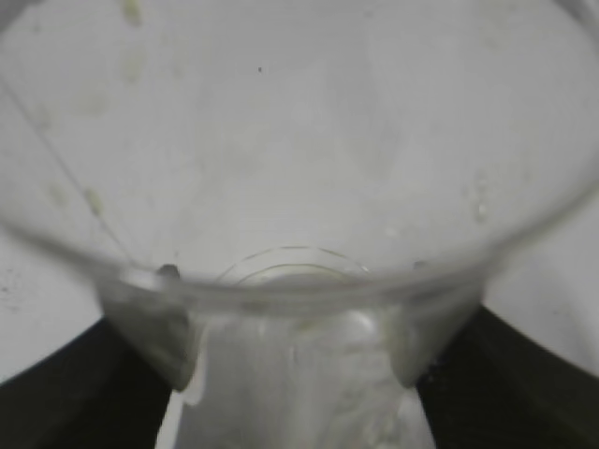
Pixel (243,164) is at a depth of 17.6 centimetres.
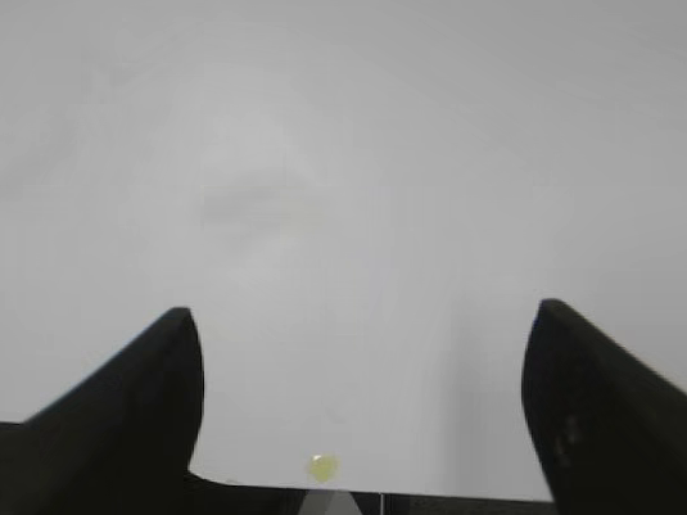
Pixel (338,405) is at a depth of 30.0 centimetres.
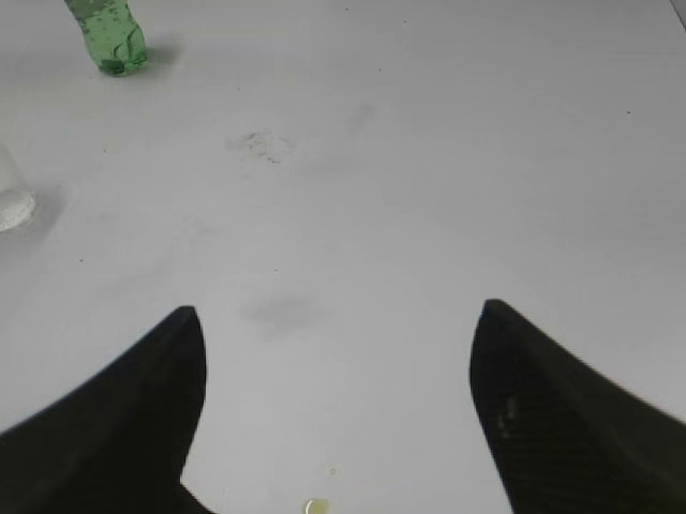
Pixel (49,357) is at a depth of 36.7 centimetres.
